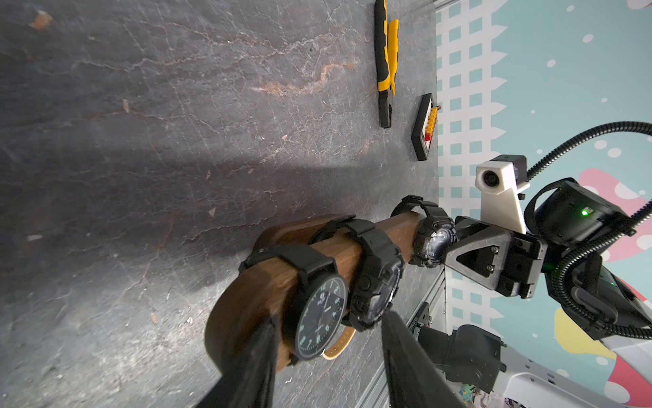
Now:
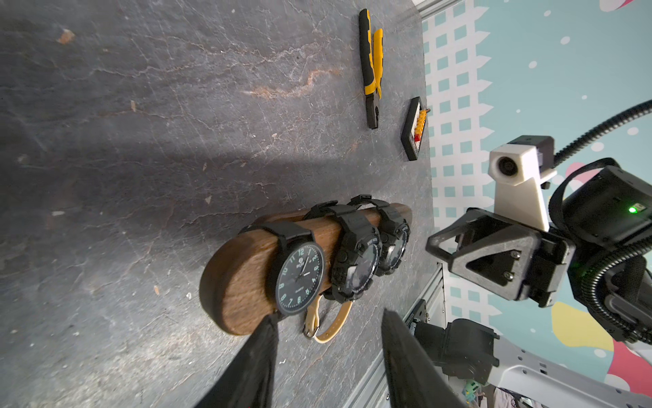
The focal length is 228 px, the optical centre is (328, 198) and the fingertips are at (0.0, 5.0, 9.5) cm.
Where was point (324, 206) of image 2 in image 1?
[342, 222]
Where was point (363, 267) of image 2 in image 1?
[386, 294]
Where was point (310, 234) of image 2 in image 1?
[332, 263]
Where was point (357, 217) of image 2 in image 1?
[378, 235]
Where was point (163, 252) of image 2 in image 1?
[161, 274]
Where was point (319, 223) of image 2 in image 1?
[338, 246]
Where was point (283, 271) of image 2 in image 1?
[304, 313]
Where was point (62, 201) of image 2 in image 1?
[40, 222]
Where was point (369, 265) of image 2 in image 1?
[390, 289]
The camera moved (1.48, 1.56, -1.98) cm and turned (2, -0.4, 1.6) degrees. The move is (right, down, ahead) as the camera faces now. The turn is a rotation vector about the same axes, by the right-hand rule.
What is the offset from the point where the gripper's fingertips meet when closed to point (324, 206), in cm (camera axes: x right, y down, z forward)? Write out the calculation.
Match in image 1: (342, 222)
Lens distortion: small
Without the rotation = (342, 222) rotated by (-2, 0.4, -1.6) degrees = (344, 230)
Shift in y = 230 − 206 = 24 px
Pixels from centre = 230 − 198 = 32 px
Depth = (focal length × move down − pixels from centre × move ahead) / shift = (228 × 1.56 − 32 × (-1.98)) / 24 = (355.68 − (-63.36)) / 24 = 419.04 / 24 = 17.5 cm
Right of the camera = (x − centre x) × depth / focal length = (324 − 328) × 17.5 / 228 = -0.3 cm
Down from the camera = (y − centre y) × depth / focal length = (206 − 198) × 17.5 / 228 = 0.6 cm
From the fingertips = (right, down, depth) − fingertips = (-0.3, 0.6, 17.5) − (0.0, 5.0, 9.5) = (-0.3, -4.4, 8.0) cm
Between the fingers? no
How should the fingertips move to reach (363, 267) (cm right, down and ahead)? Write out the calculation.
Match in image 1: (386, 294)
Lens distortion: small
Without the rotation = (386, 294) rotated by (-2, 0.4, -1.6) degrees = (391, 302)
Shift in y = 302 − 267 = 35 px
Pixels from centre = 302 − 198 = 104 px
Depth = (focal length × move down − pixels from centre × move ahead) / shift = (228 × 1.56 − 104 × (-1.98)) / 35 = (355.68 − (-205.92)) / 35 = 561.6 / 35 = 16.0 cm
Right of the camera ≈ 2.5 cm
Down from the camera ≈ 4.6 cm
From the fingertips = (right, down, depth) − fingertips = (2.5, 4.6, 16.0) − (0.0, 5.0, 9.5) = (2.5, -0.4, 6.5) cm
Between the fingers? no
